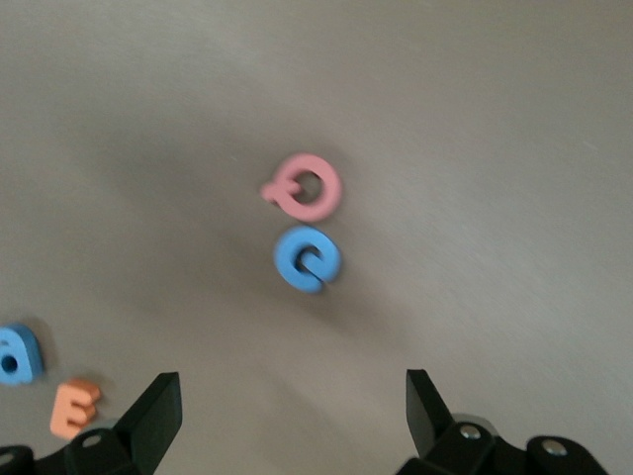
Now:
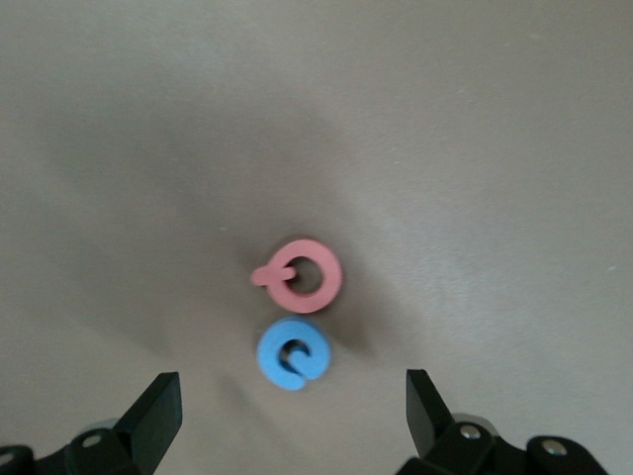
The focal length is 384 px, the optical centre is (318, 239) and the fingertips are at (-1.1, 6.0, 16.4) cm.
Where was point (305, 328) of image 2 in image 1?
[313, 234]
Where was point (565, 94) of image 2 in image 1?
out of view
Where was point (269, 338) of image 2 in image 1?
[283, 246]
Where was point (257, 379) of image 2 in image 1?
[279, 286]
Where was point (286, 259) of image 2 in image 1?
[290, 174]
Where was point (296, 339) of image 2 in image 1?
[308, 247]
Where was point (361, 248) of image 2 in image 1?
[355, 159]
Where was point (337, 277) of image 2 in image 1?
[337, 186]
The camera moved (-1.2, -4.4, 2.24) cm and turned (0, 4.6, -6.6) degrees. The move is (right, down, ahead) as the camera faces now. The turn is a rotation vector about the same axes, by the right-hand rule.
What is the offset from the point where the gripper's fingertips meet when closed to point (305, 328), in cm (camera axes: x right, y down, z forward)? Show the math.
Match in image 1: (313, 234)
Lens distortion: small
Without the rotation = (313, 234) rotated by (0, -4.6, 6.6) degrees = (283, 232)
Shift in y = 232 - 328 = -96 px
Pixels from centre = 232 - 239 = -7 px
Depth = (focal length · move down - pixels from centre · move ahead) / shift = (384 · (-4.4) - (-7) · 2.24) / (-96) = (-1689.6 - (-15.68)) / (-96) = -1673.92 / (-96) = 17.4 cm
Right of the camera = (x - centre x) · depth / focal length = (305 - 318) · 17.4 / 384 = -0.6 cm
Down from the camera = (y - centre y) · depth / focal length = (328 - 239) · 17.4 / 384 = 4.0 cm
Offset = (right, down, depth) - fingertips = (-0.6, 4.0, 17.4) - (-1.1, 6.0, 16.4) = (0.5, -2.0, 1.0) cm
Is that point where the fingertips would close? maybe
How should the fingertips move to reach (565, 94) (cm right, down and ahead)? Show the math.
Match in image 1: out of view, so can't triangulate
Depth ≈ 16.7 cm
Right of the camera ≈ 10.9 cm
Down from the camera ≈ -6.4 cm
Offset = (right, down, depth) - fingertips = (10.9, -6.4, 16.7) - (-1.1, 6.0, 16.4) = (12.0, -12.4, 0.3) cm
Is that point where the fingertips would close? no
